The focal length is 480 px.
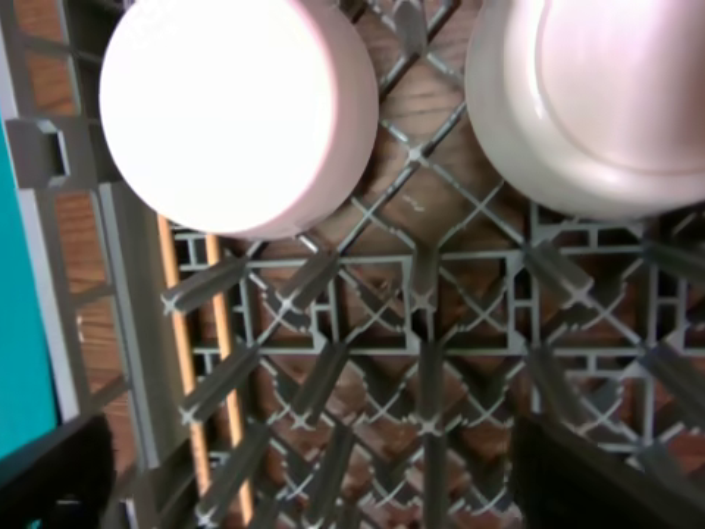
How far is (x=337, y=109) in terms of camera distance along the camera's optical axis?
0.574 ft

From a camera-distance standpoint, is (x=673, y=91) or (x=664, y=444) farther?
(x=664, y=444)

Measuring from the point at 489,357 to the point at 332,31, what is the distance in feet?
0.603

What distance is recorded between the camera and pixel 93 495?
0.274 ft

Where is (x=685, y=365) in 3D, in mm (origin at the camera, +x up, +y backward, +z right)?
(-48, -240, 158)

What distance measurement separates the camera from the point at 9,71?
18.1 cm

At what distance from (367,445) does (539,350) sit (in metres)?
0.118

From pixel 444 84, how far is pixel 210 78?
12.3 centimetres

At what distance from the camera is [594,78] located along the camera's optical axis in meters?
0.154

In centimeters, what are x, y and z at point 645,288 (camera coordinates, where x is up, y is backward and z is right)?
(-1.2, -24.5, 14.2)

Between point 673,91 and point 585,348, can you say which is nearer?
point 673,91

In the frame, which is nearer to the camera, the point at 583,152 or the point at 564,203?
the point at 583,152

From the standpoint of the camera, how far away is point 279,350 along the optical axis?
28.4 cm

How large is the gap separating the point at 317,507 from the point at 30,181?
0.199 metres

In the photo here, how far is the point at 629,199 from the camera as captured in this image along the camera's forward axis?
165mm

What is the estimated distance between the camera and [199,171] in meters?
0.182

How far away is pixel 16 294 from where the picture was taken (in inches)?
12.49
